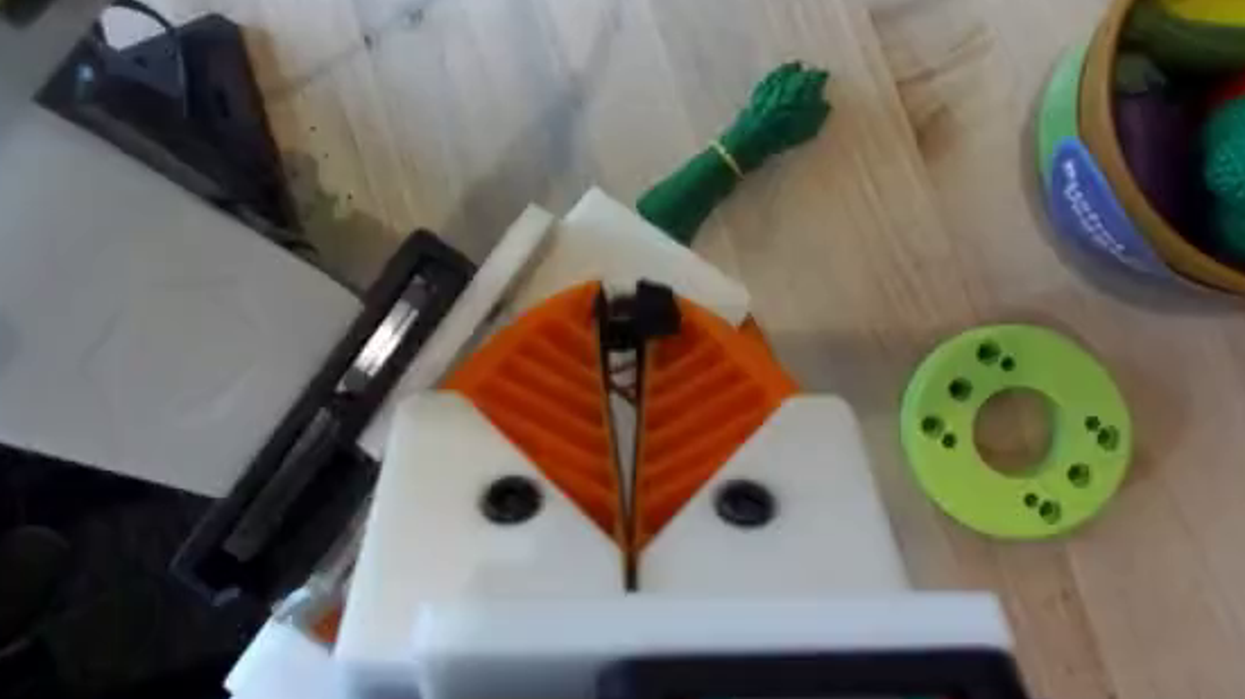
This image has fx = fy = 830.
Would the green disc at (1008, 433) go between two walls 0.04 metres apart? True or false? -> False.
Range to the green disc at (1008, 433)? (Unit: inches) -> Looks like 14.0 inches.
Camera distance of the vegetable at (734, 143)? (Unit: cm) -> The camera is 35.9 centimetres from the vegetable at (734, 143).
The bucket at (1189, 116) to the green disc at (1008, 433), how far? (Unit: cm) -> approx 14.2 centimetres
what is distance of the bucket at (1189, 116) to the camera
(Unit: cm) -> The bucket at (1189, 116) sits about 29.9 centimetres away.
